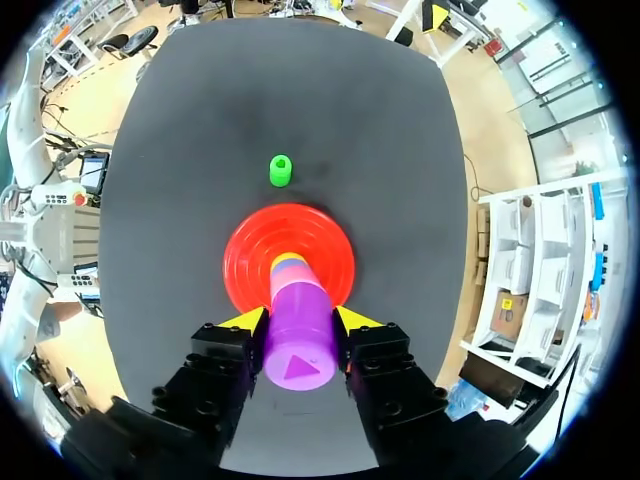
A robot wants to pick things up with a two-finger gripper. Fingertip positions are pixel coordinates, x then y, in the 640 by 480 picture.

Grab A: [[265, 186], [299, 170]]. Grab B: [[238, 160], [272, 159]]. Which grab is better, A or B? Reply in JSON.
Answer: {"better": "A", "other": "finger_hits_object"}

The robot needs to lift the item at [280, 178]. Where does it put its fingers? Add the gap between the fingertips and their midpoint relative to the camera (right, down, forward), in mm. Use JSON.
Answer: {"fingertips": [[263, 174], [298, 173]], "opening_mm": 44, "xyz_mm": [-34, -75, 257]}

